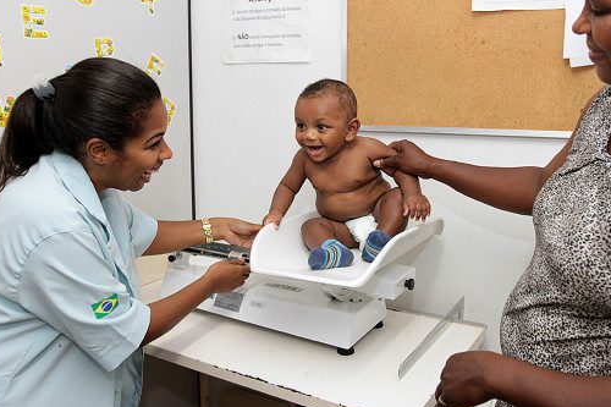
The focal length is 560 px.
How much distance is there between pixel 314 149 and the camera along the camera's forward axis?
1452mm

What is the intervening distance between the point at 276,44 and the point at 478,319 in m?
1.08

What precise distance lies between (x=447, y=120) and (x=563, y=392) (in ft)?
3.22

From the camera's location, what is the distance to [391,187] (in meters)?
1.50

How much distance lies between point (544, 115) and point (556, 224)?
0.74m

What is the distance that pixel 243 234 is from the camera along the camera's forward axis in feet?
5.17

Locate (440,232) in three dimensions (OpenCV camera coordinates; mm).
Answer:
(392, 85, 1596)

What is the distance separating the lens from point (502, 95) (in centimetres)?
146

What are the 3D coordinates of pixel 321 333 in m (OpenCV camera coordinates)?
(0.04, 0.30, 1.31)

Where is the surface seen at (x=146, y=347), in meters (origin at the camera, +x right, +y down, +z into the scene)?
(-0.39, 0.35, 1.38)

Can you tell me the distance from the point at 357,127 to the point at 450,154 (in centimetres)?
30

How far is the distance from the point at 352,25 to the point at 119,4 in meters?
0.74

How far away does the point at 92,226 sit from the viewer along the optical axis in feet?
3.69

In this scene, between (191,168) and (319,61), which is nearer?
(319,61)

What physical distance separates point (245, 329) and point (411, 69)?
86 centimetres

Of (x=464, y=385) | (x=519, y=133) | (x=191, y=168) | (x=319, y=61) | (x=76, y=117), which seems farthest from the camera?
(x=191, y=168)

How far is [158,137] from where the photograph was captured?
48.0 inches

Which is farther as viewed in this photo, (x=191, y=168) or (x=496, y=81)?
(x=191, y=168)

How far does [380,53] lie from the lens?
163cm

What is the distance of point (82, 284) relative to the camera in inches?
41.5

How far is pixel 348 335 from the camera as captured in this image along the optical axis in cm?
127

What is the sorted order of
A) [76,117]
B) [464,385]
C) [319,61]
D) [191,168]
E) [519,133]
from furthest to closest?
[191,168] → [319,61] → [519,133] → [76,117] → [464,385]
